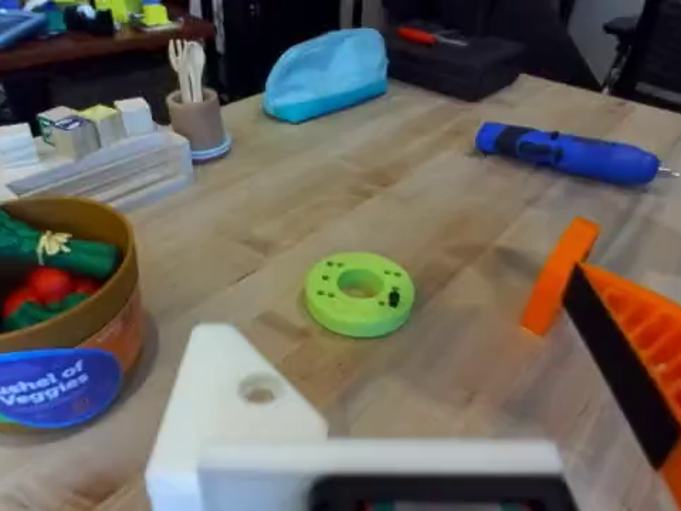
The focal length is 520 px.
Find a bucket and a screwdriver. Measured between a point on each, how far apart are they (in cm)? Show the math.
Bucket: pixel (23, 348), depth ≈ 26.2 cm
Screwdriver: pixel (566, 151), depth ≈ 60.4 cm
Difference across the image ≈ 46.9 cm
Depth difference = 60.4 − 26.2 = 34.2 cm
Total distance = √(difference across the image² + depth difference²) = √(46.9² + 34.2²) = 58.0 cm
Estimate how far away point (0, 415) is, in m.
0.291
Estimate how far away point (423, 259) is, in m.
0.480
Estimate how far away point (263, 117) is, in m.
0.729
